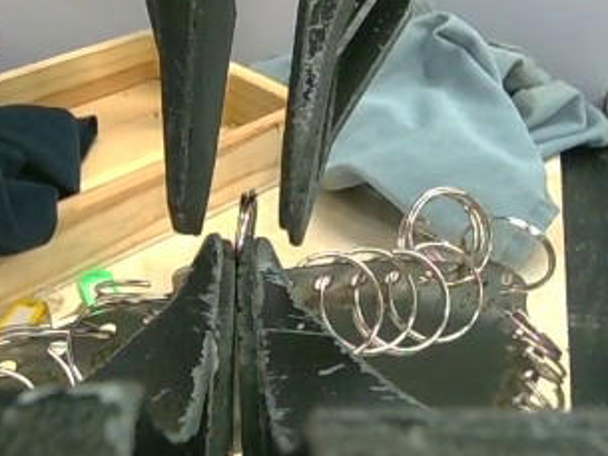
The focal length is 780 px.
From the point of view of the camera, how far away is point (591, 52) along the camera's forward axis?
0.68 m

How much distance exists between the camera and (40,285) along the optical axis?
47.6 centimetres

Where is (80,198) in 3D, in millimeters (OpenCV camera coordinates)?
(-139, -19, 477)

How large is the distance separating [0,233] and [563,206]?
1.278 ft

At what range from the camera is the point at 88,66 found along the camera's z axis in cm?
67.7

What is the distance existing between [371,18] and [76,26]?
664mm

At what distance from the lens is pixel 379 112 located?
551mm

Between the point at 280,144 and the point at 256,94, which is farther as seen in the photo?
the point at 256,94

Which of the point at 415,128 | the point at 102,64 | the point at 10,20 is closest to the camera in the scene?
the point at 415,128

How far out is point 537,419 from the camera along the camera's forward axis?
0.04 metres

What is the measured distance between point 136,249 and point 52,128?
12.6cm

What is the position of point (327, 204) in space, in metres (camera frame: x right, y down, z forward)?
(0.016, -0.018, 0.562)

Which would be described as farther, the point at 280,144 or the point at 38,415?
the point at 280,144

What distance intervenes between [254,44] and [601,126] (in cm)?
32.2

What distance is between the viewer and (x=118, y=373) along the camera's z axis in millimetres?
84

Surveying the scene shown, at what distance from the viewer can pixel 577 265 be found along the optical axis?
52.6cm

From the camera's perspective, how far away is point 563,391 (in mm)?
413

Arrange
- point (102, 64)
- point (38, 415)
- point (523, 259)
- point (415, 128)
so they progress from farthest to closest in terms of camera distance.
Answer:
point (102, 64) > point (415, 128) > point (523, 259) > point (38, 415)

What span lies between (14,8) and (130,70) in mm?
187

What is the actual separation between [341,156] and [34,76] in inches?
11.43

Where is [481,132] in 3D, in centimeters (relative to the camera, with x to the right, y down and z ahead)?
(11.9, -6.5, 53.5)

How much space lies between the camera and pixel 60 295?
48.0cm

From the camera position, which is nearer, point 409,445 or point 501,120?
point 409,445
